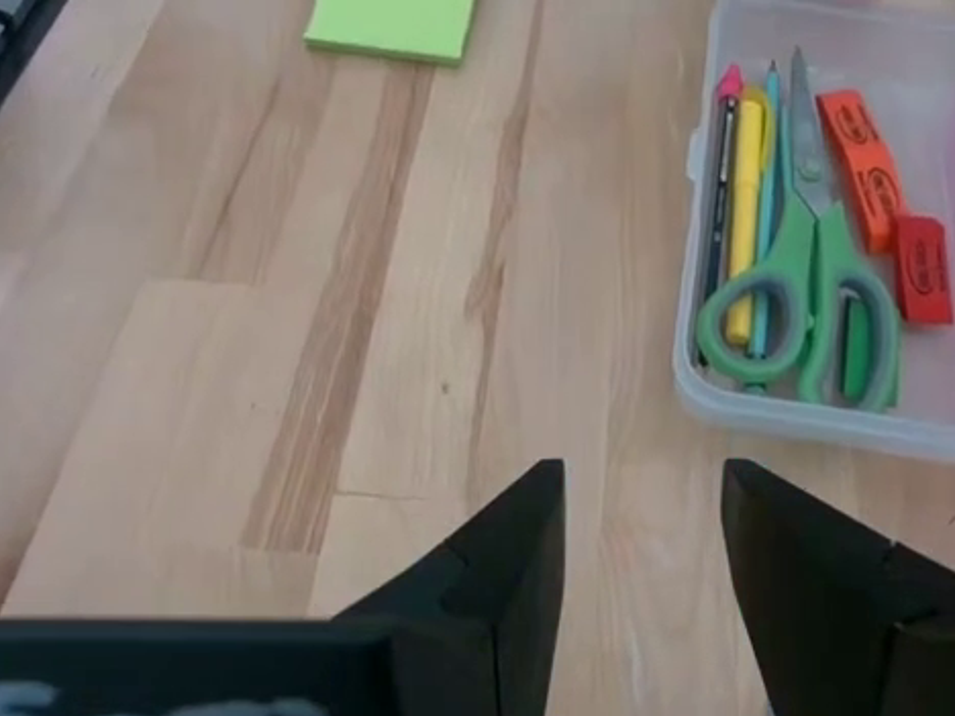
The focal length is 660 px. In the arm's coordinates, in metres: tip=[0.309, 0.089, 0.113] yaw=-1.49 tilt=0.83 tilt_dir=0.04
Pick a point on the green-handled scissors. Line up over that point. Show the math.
Green-handled scissors: pixel (813, 268)
Spot straight below the gripper: (593, 593)
Gap right in the image ≈ 0.089 m
Gap up in the image ≈ 0.124 m
Image right, in the arm's axes = (cos(yaw), sin(yaw)) = (cos(-1.49), sin(-1.49)) = (0.081, -0.997)
Image up, in the arm's axes = (-sin(yaw), cos(yaw)) = (0.997, 0.081)
Move = gap right × image right + gap up × image up = 0.089 × (0.081, -0.997) + 0.124 × (0.997, 0.081) = (0.131, -0.079) m
Goal = tip + move = (0.309, 0.089) + (0.131, -0.079) = (0.440, 0.010) m
Length of the move = √(0.131² + (-0.079)²) = 0.153 m
Lined up before moving (within 0.02 m)? 0.153 ≥ 0.02, so no
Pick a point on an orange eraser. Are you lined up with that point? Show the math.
Orange eraser: pixel (923, 235)
Spot straight below the gripper: (593, 593)
Gap right in the image ≈ 0.141 m
Gap up in the image ≈ 0.145 m
Image right, in the arm's axes = (cos(yaw), sin(yaw)) = (cos(-1.49), sin(-1.49)) = (0.081, -0.997)
Image up, in the arm's axes = (-sin(yaw), cos(yaw)) = (0.997, 0.081)
Move = gap right × image right + gap up × image up = 0.141 × (0.081, -0.997) + 0.145 × (0.997, 0.081) = (0.156, -0.129) m
Goal = tip + move = (0.309, 0.089) + (0.156, -0.129) = (0.465, -0.040) m
Length of the move = √(0.156² + (-0.129)²) = 0.202 m
Lined up (within 0.02 m)? 0.202 ≥ 0.02, so no
